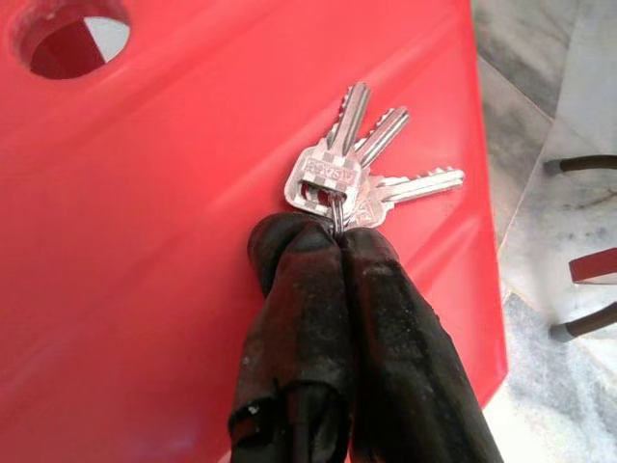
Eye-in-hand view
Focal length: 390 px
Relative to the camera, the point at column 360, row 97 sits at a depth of 123 millimetres.
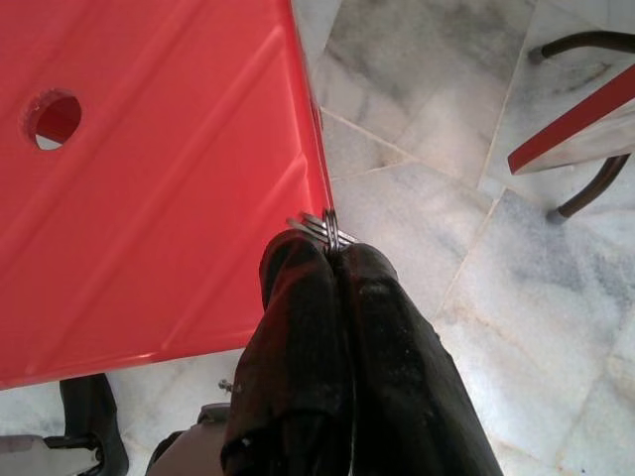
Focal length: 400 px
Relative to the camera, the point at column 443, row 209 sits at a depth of 654 millimetres.
